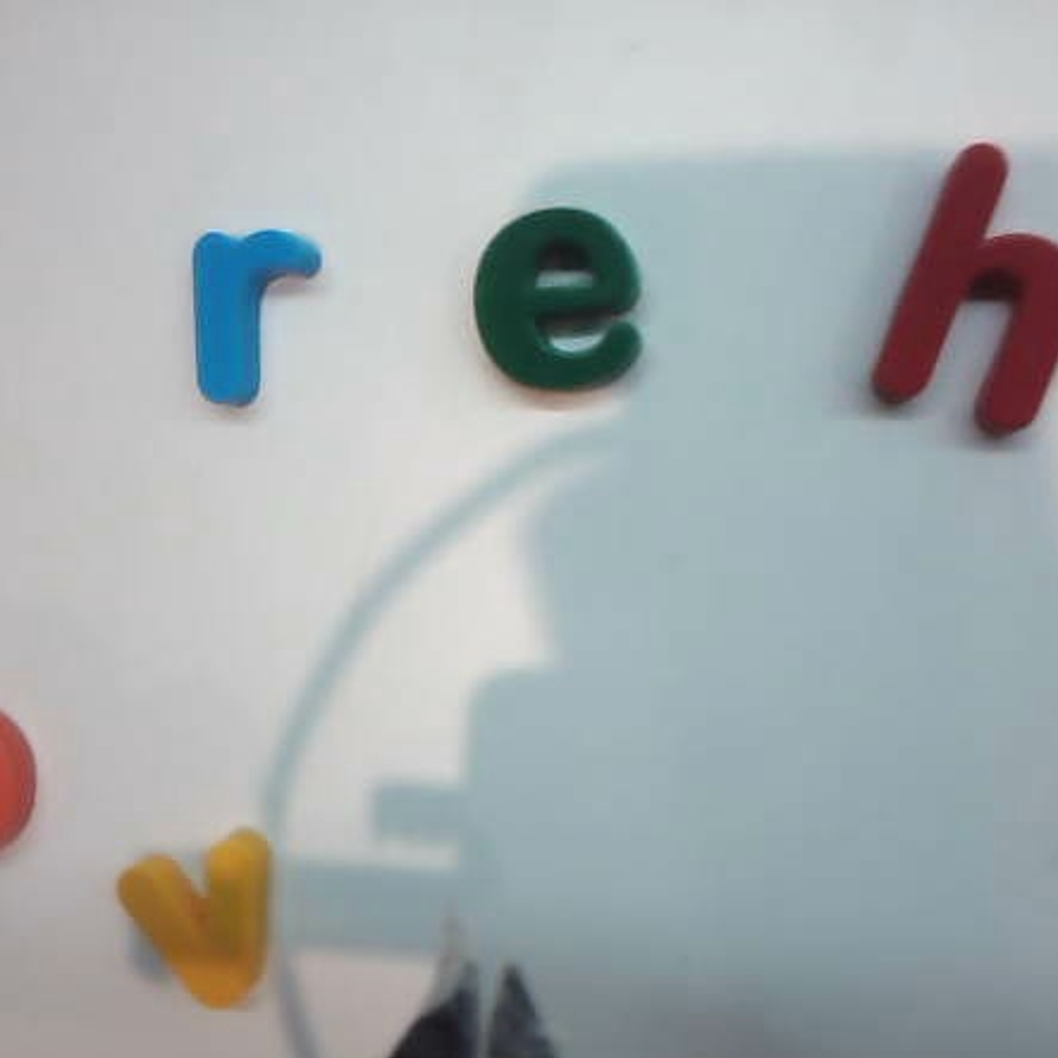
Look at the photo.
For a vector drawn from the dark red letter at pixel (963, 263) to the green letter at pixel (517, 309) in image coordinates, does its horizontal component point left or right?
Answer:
Left.
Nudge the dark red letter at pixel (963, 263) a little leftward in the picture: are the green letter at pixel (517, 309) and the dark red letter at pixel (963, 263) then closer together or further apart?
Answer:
Closer together.
